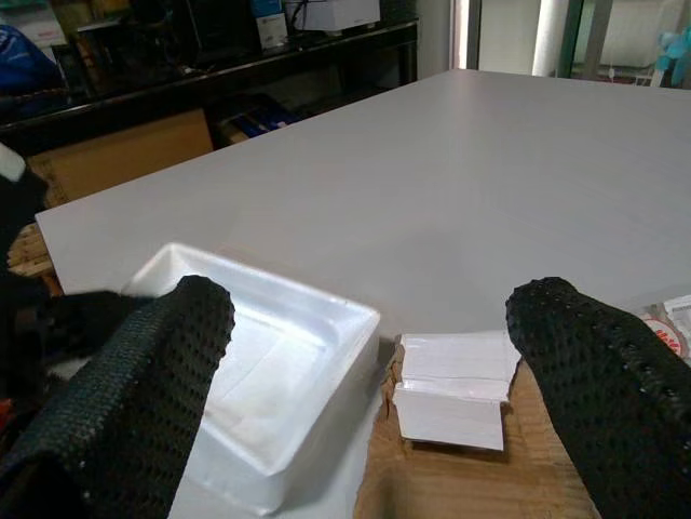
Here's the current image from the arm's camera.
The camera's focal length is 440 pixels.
**How far from the camera would you say the point at column 129, row 486 is? Answer in a sentence.**
It's 6.1 centimeters away.

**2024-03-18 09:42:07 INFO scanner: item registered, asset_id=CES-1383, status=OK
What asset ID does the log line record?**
CES-1383

**If you measured straight from the point at column 581, row 413 to the folded white card @ column 455, row 390 with a ruler, what would you get? Tell me briefly.**
About 12.1 centimeters apart.

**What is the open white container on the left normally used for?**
Holding or storing items

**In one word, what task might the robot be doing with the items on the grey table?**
Sorting

**Is the point at column 560, row 209 nearer the camera than the folded white card @ column 455, row 390 is? Reply YES or NO.**
NO

**whats closer to the camera the point at column 105, row 53 or the point at column 581, row 413
Tell me briefly.**
the point at column 581, row 413

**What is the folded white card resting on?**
A piece of brown cardboard

